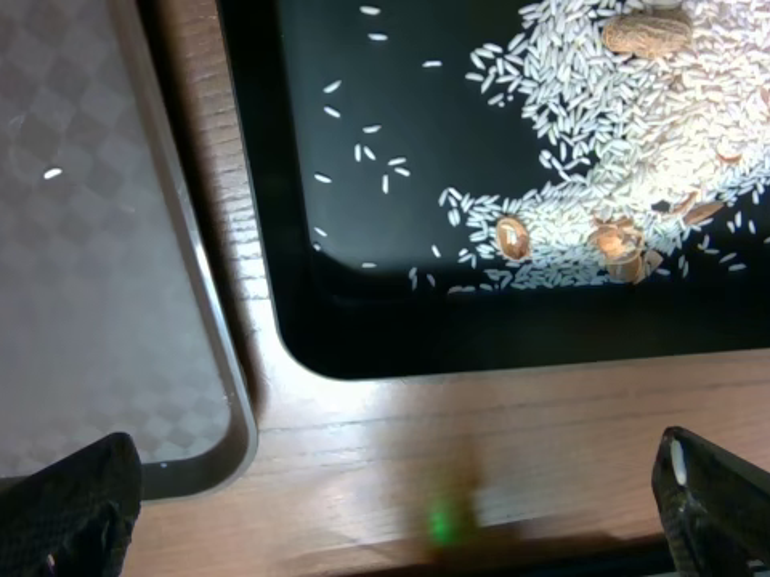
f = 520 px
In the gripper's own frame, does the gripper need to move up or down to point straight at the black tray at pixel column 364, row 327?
down
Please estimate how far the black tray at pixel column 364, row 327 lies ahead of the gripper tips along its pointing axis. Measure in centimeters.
11.8
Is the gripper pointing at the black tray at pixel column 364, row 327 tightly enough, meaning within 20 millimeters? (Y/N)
N.
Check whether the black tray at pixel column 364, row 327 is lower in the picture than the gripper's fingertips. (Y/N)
N.
